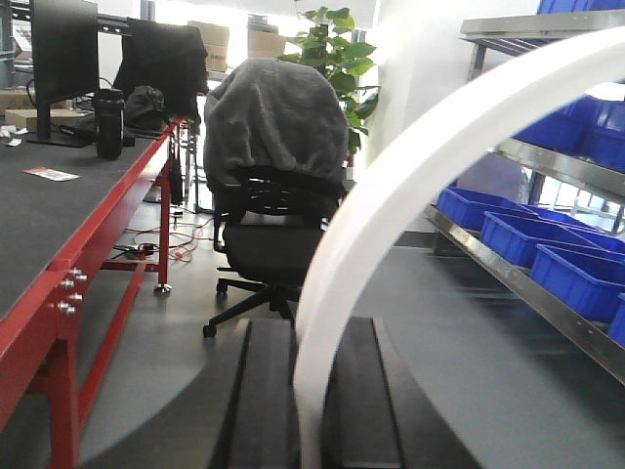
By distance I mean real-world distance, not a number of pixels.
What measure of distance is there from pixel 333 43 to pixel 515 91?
3184 mm

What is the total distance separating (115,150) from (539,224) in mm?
1987

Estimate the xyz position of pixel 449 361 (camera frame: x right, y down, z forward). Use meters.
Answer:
(0.624, 0.620, 2.024)

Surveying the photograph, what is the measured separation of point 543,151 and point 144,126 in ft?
5.348

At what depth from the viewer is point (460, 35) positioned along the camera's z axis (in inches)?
104.16

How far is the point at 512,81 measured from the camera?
0.076 m

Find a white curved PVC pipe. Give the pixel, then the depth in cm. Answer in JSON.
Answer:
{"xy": [410, 166], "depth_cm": 7.8}

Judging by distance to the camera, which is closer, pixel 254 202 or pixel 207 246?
pixel 254 202

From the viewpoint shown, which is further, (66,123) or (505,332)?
(505,332)

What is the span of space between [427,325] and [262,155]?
1098 mm

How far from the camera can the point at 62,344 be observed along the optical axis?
85.7 cm

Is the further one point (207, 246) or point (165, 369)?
point (207, 246)

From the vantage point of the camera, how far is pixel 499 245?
2249 mm

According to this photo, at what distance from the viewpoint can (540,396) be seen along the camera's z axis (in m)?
1.878

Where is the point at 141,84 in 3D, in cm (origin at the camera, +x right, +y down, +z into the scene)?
(-73.2, -59.0, 223.5)

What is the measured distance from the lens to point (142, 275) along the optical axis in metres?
2.111

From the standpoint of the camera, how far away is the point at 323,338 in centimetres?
8.2

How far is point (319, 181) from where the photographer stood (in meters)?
2.153
